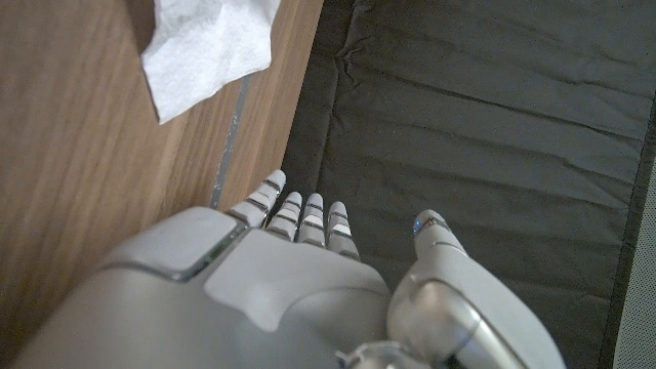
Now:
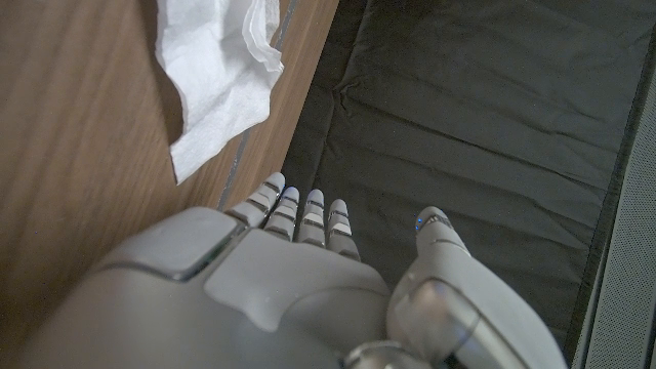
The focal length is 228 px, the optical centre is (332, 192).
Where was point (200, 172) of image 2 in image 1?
[191, 117]
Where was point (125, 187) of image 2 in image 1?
[71, 96]
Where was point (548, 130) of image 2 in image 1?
[575, 81]
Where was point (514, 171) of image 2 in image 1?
[540, 129]
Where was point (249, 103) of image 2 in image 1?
[246, 36]
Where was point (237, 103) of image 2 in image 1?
[231, 31]
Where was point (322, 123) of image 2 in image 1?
[326, 94]
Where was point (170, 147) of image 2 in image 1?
[142, 57]
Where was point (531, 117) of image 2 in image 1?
[555, 68]
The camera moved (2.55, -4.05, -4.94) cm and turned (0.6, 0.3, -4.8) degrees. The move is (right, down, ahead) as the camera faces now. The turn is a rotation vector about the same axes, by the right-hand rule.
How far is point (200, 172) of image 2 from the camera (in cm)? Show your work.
In image 1: (191, 117)
Lens distortion: small
Corrected for the turn = (191, 117) rotated by (-0.6, -0.3, 4.8) degrees = (197, 108)
Shift in y = 108 - 172 = -64 px
Pixels from centre = 108 - 192 = -84 px
Depth = (focal length × move down - pixels from centre × move ahead) / shift = (228 × (-4.05) - (-84) × (-4.94)) / (-64) = (-923.4 - 414.96) / (-64) = -1338.36 / (-64) = 20.9 cm
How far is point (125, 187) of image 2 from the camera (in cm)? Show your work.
In image 1: (71, 96)
Lens distortion: small, but non-square pixels can throw off triangulation
Depth by eye ≈ 14.1 cm
